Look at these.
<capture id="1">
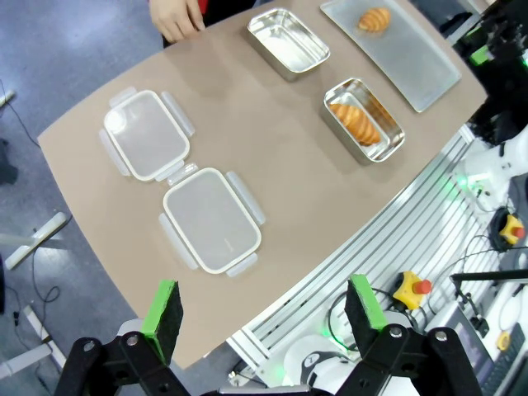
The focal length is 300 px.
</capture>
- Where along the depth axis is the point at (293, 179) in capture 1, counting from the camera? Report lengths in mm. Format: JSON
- {"value_mm": 606}
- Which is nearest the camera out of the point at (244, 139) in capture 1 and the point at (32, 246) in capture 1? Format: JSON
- {"value": "point at (244, 139) in capture 1"}
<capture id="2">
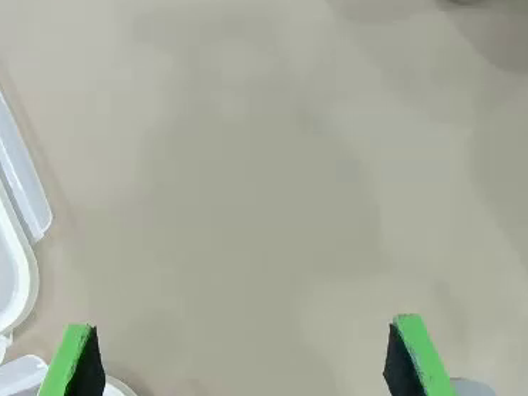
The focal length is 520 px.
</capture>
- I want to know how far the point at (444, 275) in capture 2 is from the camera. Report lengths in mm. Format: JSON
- {"value_mm": 244}
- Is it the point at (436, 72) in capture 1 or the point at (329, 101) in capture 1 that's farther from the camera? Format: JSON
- {"value": "point at (436, 72) in capture 1"}
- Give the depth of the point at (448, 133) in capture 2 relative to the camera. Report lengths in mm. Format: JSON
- {"value_mm": 251}
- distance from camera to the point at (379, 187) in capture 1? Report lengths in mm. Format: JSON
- {"value_mm": 635}
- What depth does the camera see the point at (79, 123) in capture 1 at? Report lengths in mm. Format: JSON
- {"value_mm": 556}
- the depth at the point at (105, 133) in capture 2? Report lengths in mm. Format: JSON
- {"value_mm": 264}
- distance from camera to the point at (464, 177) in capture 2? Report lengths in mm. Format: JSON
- {"value_mm": 249}
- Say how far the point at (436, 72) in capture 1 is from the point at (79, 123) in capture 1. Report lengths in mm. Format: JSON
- {"value_mm": 976}
